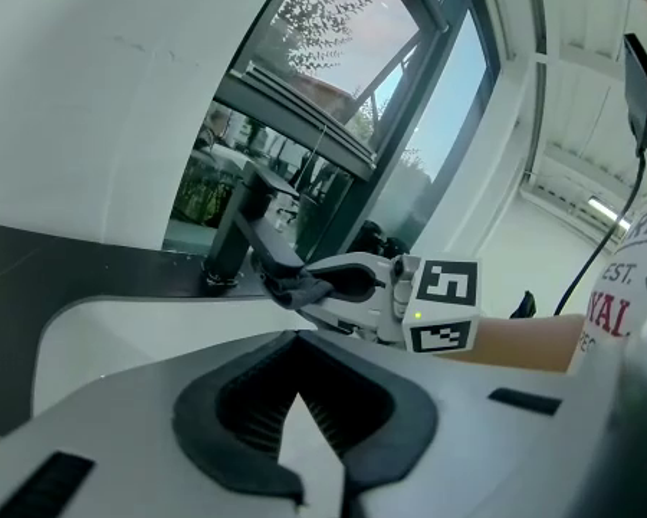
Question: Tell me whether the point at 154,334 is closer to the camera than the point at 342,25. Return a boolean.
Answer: True

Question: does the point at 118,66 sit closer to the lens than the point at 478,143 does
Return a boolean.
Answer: True

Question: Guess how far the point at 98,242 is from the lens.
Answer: 9.1 inches.

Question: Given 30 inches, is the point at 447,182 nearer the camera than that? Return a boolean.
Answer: False

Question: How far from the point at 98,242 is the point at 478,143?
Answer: 81.1 inches.

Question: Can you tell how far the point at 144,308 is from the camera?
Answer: 8.4 inches.

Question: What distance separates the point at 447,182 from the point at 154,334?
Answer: 73.1 inches.

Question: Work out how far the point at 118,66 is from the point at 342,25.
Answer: 29.2 inches.

